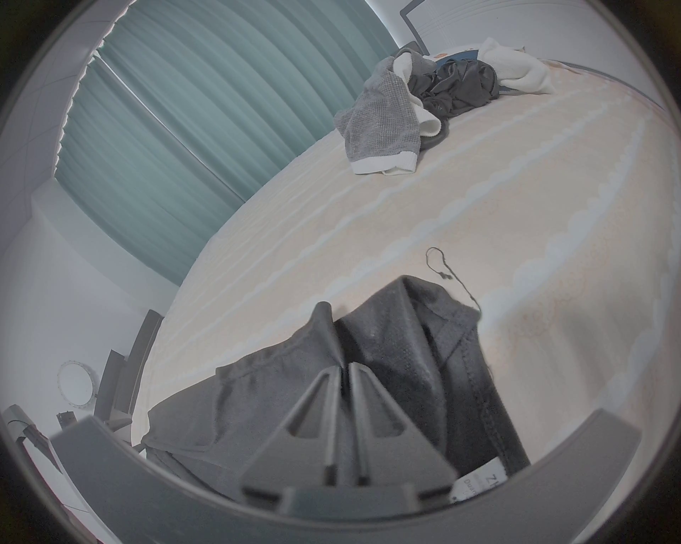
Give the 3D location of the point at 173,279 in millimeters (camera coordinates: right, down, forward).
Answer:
(-2160, 94, 1878)

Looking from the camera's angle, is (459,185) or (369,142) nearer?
(459,185)

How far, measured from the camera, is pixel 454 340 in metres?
0.079

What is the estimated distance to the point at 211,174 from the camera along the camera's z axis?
3.988 ft

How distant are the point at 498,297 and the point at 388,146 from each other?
218 millimetres

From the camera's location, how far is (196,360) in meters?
0.242

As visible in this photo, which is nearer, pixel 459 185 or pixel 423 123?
pixel 459 185

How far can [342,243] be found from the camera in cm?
18.3

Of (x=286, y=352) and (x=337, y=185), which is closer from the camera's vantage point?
(x=286, y=352)

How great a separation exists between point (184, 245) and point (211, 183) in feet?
2.719

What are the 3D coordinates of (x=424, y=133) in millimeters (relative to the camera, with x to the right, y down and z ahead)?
(106, -176, 186)

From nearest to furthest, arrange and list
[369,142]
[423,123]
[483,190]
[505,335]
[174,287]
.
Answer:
[505,335], [483,190], [423,123], [369,142], [174,287]

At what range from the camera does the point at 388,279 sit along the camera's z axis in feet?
0.418

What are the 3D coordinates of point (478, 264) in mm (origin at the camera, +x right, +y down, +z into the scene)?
(82, -5, 94)

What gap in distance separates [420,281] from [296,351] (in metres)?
0.090

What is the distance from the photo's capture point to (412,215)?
14.8 centimetres

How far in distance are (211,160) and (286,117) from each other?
2.245 feet

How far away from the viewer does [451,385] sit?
0.217 ft

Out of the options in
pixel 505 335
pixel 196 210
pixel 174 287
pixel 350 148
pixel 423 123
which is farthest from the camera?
pixel 174 287

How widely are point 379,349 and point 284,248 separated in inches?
8.12

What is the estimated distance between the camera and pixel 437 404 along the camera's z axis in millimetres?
63

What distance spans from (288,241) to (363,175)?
0.479 ft

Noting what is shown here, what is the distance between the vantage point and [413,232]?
13.8cm
